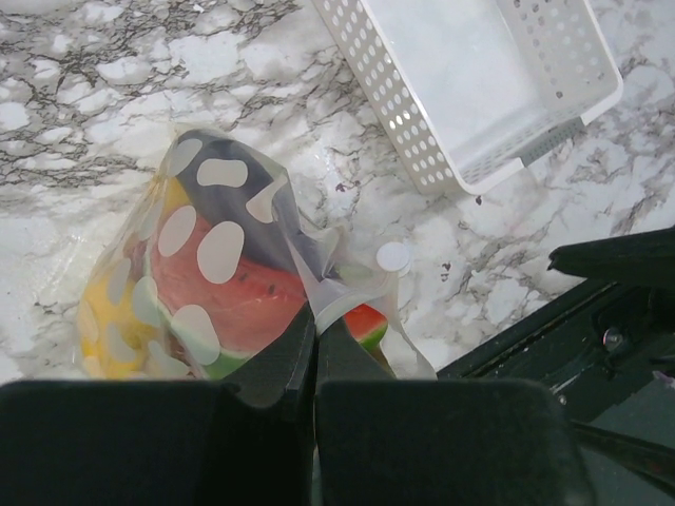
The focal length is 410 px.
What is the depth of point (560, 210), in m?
0.47
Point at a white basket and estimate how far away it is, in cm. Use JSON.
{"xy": [477, 84], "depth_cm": 43.2}
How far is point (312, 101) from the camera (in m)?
0.38
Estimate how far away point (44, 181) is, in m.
0.32
